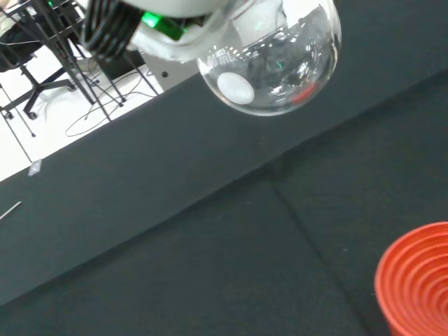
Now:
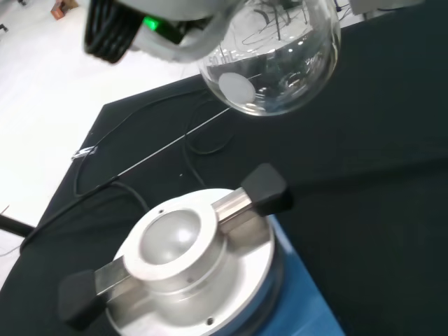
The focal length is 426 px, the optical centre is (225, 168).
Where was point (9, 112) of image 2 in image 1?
out of view
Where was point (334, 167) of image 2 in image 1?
[60, 267]
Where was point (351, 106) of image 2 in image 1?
[82, 204]
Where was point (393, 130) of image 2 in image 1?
[108, 220]
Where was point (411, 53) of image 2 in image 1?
[132, 148]
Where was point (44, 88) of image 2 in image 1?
out of view
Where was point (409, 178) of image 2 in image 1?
[112, 261]
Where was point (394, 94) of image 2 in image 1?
[115, 187]
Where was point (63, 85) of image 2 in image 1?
out of view
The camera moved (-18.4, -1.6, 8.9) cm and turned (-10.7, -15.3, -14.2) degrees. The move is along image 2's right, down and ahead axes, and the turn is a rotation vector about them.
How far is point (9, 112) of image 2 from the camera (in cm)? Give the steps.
Match in image 1: out of view, so can't triangulate
Depth ≈ 320.1 cm
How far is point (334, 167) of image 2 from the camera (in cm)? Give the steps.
Match in image 1: (60, 267)
Lens distortion: small
Corrected for the turn = (60, 267) rotated by (10.7, 15.3, 14.2) degrees = (174, 156)
Parallax in x = 174 − 334 = -160 px
Pixels from centre = 174 − 225 = -51 px
Depth = (focal length × move right − pixels from centre × move ahead) / parallax = (426 × (-18.4) − (-51) × 8.9) / (-160) = (-7838.4 − (-453.9)) / (-160) = -7384.5 / (-160) = 46.2 cm
